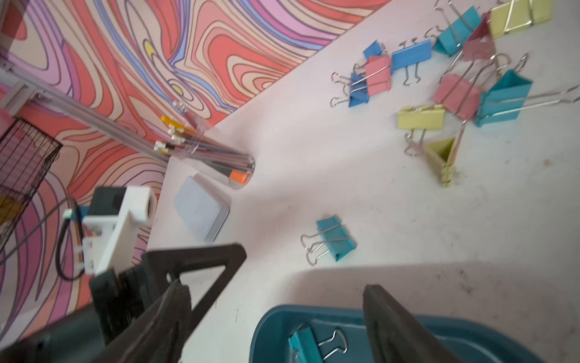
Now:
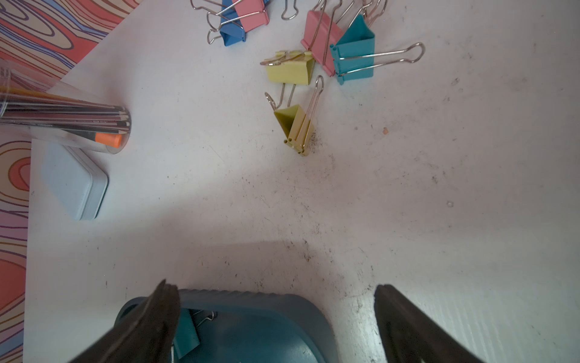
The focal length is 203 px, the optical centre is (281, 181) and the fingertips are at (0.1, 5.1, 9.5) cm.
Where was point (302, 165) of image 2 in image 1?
[444, 196]
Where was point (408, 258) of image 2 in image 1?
out of view
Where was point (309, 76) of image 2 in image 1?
[443, 121]
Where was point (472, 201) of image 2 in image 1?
out of view
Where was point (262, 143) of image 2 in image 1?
[393, 178]
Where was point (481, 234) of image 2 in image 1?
out of view
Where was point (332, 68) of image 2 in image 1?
[470, 114]
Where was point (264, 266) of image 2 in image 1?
[408, 296]
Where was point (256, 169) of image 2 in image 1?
[388, 200]
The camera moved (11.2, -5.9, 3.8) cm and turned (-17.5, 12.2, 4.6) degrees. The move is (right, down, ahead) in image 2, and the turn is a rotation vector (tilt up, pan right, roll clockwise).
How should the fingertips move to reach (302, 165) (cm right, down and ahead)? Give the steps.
Same point in image 1: (444, 196)
Lens distortion: small
Without the rotation = (444, 196) rotated by (17.5, -12.2, -4.6) degrees = (384, 125)
Parallax in x = 384 - 302 = 82 px
Pixels from centre = 384 - 281 = 103 px
Depth = (focal length * move right - pixels from centre * move ahead) / parallax = (203 * 11.2 - 103 * 3.8) / 82 = (2273.6 - 391.4) / 82 = 1882.2 / 82 = 23.0 cm
Right of the camera = (x - centre x) * depth / focal length = (302 - 281) * 23.0 / 203 = 2.4 cm
Down from the camera = (y - centre y) * depth / focal length = (165 - 181) * 23.0 / 203 = -1.8 cm
From the fingertips = (right, down, depth) - fingertips = (2.4, -1.8, 23.0) - (0.1, 5.1, 9.5) = (2.3, -6.9, 13.5) cm
If I closed now, would that point be between the fingertips? no
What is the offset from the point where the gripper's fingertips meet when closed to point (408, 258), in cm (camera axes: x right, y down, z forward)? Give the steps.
Same point in image 1: out of view, so can't triangulate
Depth ≈ 17.9 cm
Right of the camera ≈ 11.2 cm
Down from the camera ≈ 6.3 cm
From the fingertips = (right, down, depth) - fingertips = (11.2, 6.3, 17.9) - (0.1, 5.1, 9.5) = (11.1, 1.2, 8.4) cm
If I closed now, would that point be between the fingertips? no
